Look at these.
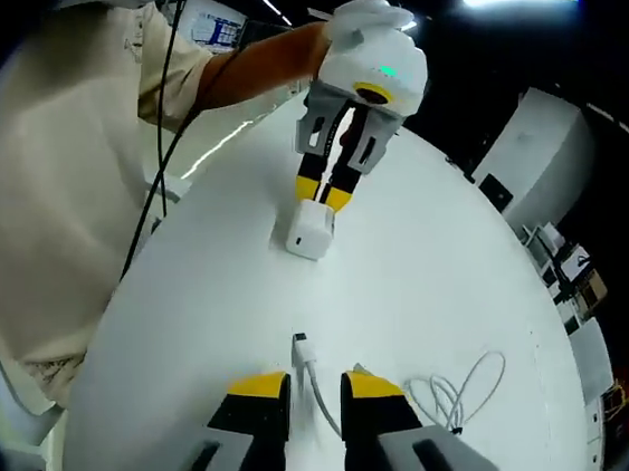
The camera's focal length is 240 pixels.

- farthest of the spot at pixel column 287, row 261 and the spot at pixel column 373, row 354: the spot at pixel column 287, row 261
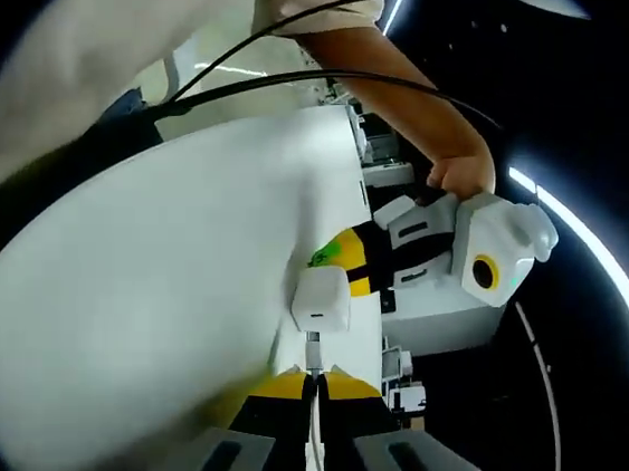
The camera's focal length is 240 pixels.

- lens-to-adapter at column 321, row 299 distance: 14 centimeters
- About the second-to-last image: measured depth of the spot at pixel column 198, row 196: 21 centimeters
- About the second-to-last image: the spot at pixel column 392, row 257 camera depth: 26 centimeters
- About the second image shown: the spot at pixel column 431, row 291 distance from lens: 269 centimeters
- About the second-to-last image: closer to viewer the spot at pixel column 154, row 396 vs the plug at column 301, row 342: the spot at pixel column 154, row 396
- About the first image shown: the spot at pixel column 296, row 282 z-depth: 18 centimeters
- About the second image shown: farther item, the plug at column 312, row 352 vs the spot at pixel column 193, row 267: the plug at column 312, row 352
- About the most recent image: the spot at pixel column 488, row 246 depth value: 12 centimeters
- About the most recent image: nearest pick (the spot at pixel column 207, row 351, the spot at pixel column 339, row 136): the spot at pixel column 207, row 351
